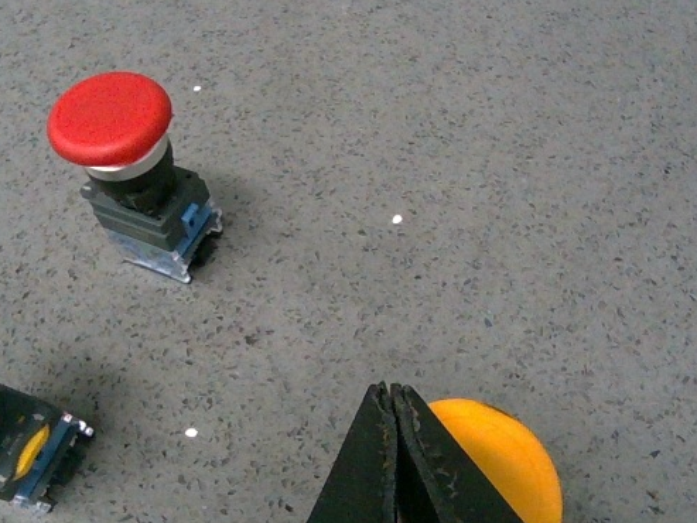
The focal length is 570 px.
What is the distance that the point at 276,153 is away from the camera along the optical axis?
0.839ft

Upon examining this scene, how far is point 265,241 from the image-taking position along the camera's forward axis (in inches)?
9.09

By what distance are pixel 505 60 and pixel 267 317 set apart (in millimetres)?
179

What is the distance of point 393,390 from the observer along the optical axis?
9.6cm

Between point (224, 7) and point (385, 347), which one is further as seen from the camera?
point (224, 7)

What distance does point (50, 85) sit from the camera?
283 mm

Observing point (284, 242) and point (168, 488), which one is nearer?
point (168, 488)

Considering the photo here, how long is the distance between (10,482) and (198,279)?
9.6 centimetres

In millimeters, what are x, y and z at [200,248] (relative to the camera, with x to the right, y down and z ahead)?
(-60, -5, 226)

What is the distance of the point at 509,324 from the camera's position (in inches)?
8.29

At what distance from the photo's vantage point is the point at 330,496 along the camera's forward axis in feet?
0.230

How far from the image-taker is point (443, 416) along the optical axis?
0.117m

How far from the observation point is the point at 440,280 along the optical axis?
0.220m

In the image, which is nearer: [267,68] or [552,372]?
[552,372]

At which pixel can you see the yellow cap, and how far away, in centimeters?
[511,469], 11.0 centimeters

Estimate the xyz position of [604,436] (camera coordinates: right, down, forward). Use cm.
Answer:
(8.5, 5.8, 18.9)

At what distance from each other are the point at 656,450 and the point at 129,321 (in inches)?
7.52
